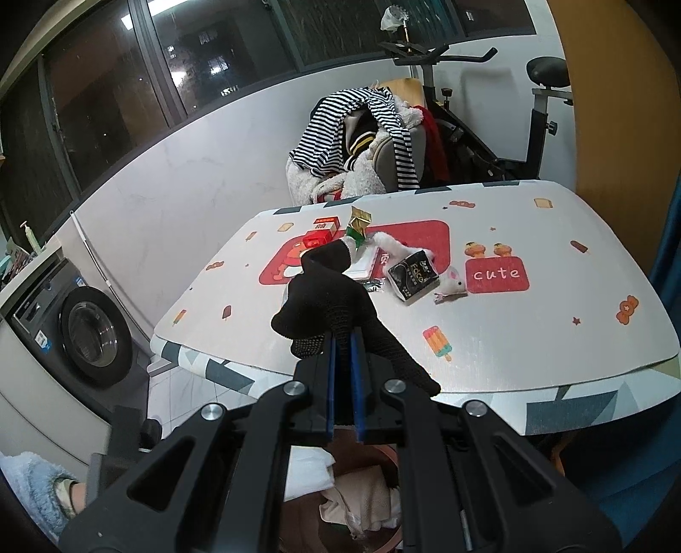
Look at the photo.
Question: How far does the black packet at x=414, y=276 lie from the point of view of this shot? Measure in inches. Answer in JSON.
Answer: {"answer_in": 13.8}

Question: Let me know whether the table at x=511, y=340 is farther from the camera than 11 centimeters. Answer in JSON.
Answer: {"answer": true}

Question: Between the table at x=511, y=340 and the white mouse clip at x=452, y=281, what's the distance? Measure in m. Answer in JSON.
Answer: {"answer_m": 0.113}

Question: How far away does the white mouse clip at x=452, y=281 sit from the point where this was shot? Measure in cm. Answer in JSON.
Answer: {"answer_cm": 32.3}

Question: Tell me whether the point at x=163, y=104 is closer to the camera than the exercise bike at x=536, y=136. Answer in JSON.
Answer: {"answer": false}

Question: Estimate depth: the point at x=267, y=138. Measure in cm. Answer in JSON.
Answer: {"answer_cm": 112.8}

